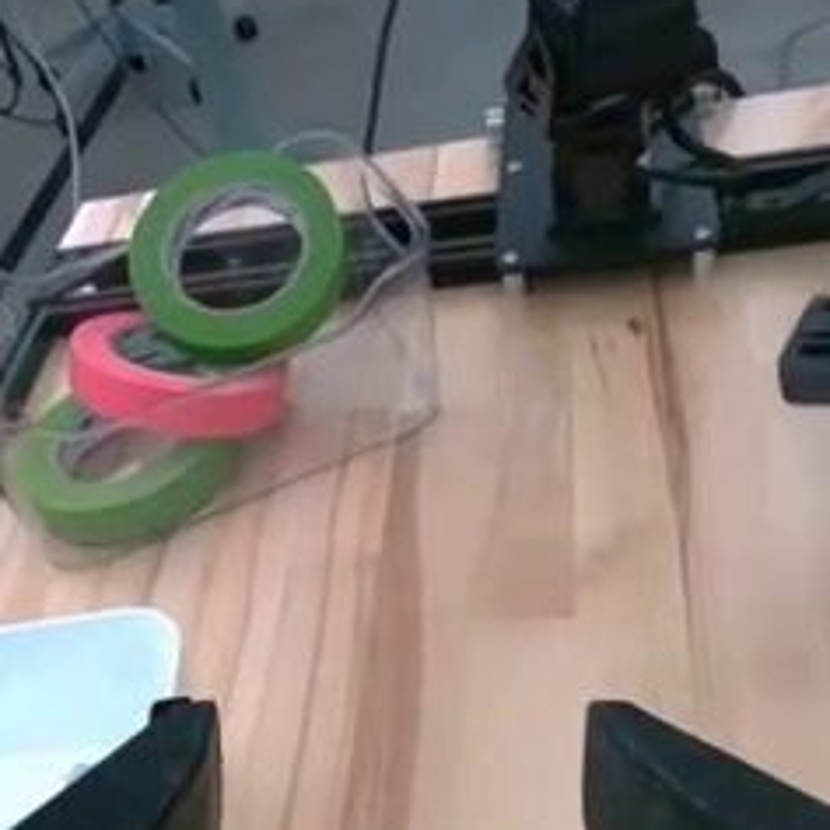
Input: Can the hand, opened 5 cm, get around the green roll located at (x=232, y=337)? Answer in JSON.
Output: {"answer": false}
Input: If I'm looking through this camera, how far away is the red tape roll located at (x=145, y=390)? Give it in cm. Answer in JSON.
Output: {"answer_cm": 58.2}
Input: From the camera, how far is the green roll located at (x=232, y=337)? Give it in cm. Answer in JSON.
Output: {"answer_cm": 60.2}
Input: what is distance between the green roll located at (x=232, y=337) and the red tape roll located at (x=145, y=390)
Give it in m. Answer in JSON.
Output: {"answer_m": 0.057}
